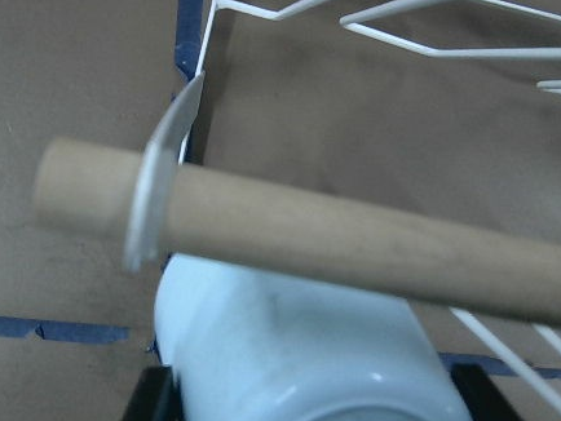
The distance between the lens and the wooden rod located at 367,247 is 9 cm.
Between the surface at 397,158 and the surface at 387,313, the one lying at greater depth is the surface at 397,158.
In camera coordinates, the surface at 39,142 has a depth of 25 cm.
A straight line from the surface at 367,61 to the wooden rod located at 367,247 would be 18 cm long.
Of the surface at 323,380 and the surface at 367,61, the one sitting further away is the surface at 367,61.
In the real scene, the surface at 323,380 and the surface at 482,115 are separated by 19 cm, point to point.
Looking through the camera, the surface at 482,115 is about 26 cm away.
